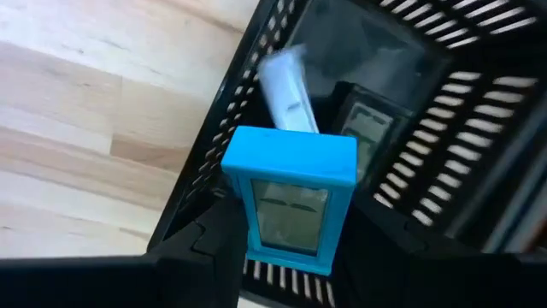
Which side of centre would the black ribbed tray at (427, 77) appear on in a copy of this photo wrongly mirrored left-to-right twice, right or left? right
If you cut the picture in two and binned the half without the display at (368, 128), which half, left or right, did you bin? left
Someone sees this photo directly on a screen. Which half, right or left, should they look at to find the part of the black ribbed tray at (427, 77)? right
